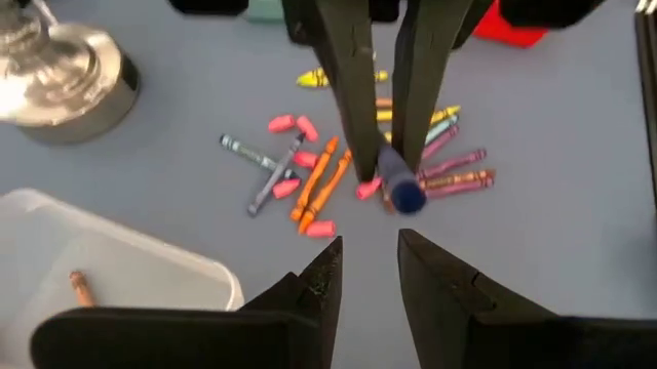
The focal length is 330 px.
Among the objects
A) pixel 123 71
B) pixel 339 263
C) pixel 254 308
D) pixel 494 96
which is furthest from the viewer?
pixel 494 96

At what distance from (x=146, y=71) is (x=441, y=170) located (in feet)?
1.09

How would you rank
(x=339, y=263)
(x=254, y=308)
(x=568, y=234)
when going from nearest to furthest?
(x=254, y=308) < (x=339, y=263) < (x=568, y=234)

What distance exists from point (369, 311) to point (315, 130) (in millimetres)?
174

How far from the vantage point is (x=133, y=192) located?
0.31 m

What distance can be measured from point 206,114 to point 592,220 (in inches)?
15.19

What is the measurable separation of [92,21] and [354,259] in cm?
41.4

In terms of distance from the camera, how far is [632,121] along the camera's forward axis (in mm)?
345

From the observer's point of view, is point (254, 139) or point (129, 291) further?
point (254, 139)

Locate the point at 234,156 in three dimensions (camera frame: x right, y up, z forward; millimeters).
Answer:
(-94, 31, 324)

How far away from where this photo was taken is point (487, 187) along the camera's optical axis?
0.31m

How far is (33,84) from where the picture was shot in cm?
30.1

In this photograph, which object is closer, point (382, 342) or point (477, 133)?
point (382, 342)

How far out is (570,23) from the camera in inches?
5.92

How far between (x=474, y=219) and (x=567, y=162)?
0.12 m

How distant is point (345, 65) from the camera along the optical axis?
0.11 meters

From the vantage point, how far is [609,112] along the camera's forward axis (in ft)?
1.15

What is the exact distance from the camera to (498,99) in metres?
0.35

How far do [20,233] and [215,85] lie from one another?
21.9 cm

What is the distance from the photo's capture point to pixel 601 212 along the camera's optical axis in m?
0.30

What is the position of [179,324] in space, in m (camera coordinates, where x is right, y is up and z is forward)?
(-0.016, -0.015, 0.035)

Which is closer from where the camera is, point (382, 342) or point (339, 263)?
point (339, 263)

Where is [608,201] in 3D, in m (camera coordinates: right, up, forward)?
(0.261, -0.013, 0.310)
